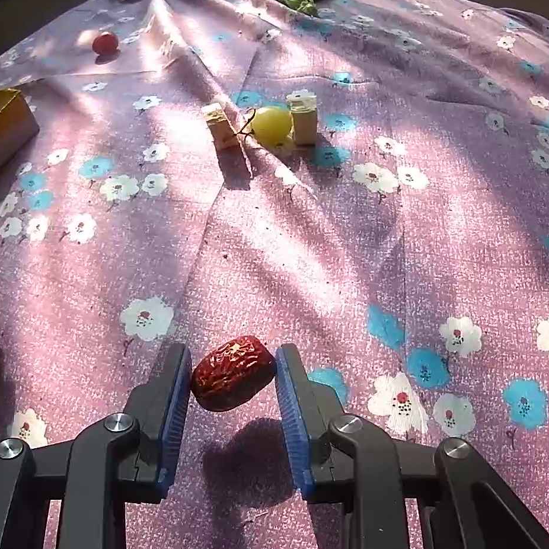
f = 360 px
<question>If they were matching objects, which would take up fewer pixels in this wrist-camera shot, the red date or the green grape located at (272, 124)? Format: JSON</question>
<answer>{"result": "the green grape"}</answer>
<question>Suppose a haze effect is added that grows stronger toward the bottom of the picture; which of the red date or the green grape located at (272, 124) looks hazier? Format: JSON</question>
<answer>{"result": "the red date"}</answer>
